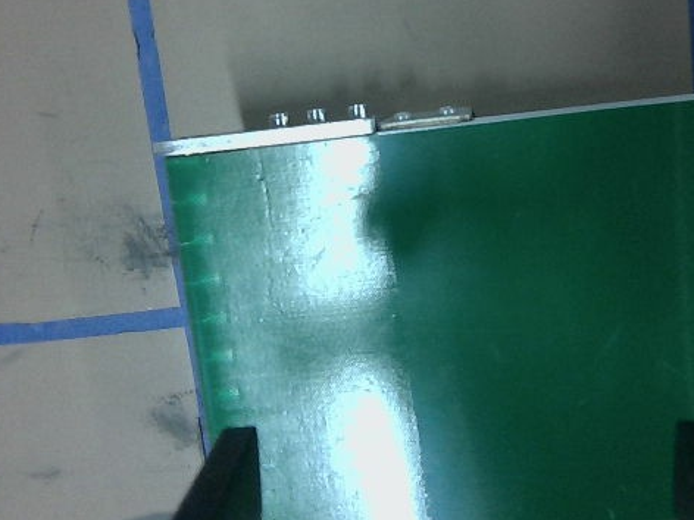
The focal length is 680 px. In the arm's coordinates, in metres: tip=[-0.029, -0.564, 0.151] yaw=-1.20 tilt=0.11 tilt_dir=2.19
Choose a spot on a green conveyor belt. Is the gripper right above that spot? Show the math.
Green conveyor belt: pixel (465, 325)
Going straight down, the gripper lands at: (467, 326)
Offset right in the image ≈ 0.000 m
Offset up in the image ≈ 0.000 m
Image right, in the arm's axes = (cos(yaw), sin(yaw)) = (cos(-1.20), sin(-1.20)) = (0.362, -0.932)
Image up, in the arm's axes = (-sin(yaw), cos(yaw)) = (0.932, 0.362)
Move = offset right · image right + offset up · image up = 0.000 · (0.362, -0.932) + 0.000 · (0.932, 0.362) = (0.000, 0.000) m
Goal = tip + move = (-0.029, -0.564) + (0.000, 0.000) = (-0.029, -0.564) m
Length of the move = √(0.000² + 0.000²) = 0.000 m
Lined up (within 0.02 m)? 0.000 < 0.02, so yes
